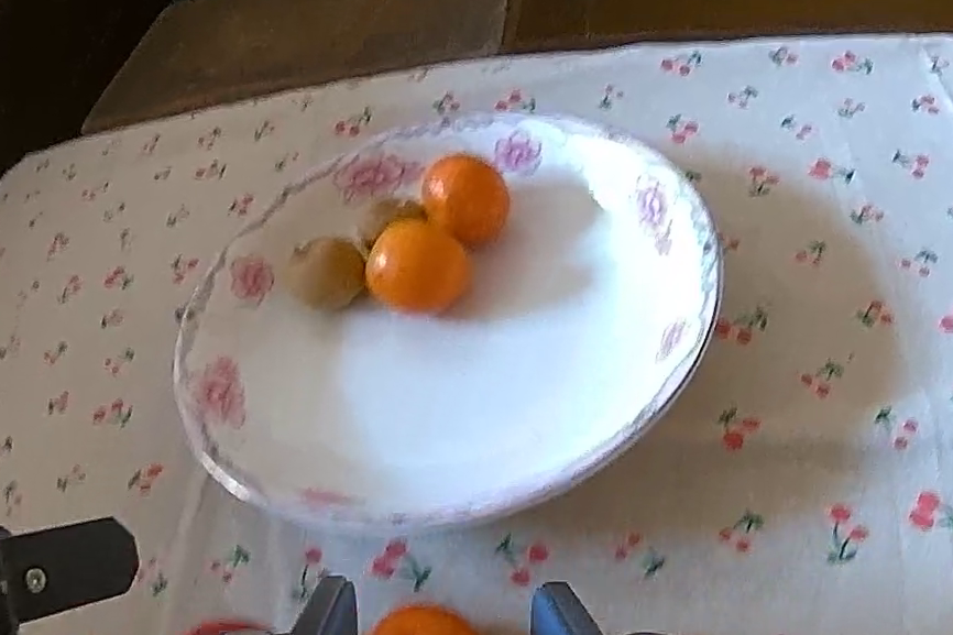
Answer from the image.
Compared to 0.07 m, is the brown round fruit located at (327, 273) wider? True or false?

False

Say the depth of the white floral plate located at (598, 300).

0.276 m

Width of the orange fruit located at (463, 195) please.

0.035 m

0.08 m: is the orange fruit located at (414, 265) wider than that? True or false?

False

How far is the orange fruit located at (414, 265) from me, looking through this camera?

0.278 m

